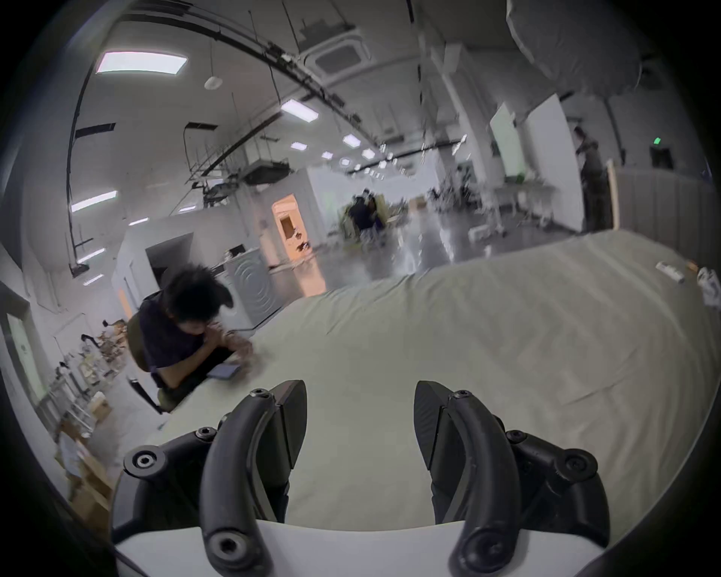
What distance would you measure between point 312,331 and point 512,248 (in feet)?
8.35

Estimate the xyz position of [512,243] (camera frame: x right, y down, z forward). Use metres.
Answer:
(1.959, -0.587, 2.275)

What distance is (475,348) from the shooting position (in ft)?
1.36

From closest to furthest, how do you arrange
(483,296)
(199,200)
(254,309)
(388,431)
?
(388,431), (483,296), (254,309), (199,200)

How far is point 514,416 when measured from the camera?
0.23 metres

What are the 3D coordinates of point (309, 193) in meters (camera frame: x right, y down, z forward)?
(-1.684, -3.176, 6.522)

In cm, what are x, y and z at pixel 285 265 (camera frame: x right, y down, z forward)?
(-242.6, -76.0, 657.1)

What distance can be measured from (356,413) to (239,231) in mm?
8009

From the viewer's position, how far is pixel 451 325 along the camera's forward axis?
52.5 cm

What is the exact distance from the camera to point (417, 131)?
582.0cm

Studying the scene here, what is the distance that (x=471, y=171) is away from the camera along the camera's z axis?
566.8cm

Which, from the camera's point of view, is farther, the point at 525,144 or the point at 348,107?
the point at 348,107

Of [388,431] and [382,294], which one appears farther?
[382,294]

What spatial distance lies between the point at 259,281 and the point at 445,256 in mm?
2401

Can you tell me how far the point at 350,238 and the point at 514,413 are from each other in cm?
642.4

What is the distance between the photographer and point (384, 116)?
5828mm

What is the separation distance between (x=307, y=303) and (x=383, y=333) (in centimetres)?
56.4

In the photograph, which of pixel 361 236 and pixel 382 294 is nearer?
pixel 382 294

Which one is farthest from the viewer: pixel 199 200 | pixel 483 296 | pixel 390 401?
pixel 199 200

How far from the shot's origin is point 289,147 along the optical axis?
6.16 m

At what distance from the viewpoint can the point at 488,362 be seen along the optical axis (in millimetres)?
362

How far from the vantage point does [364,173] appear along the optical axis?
6.83 m

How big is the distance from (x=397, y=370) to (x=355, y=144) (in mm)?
8062
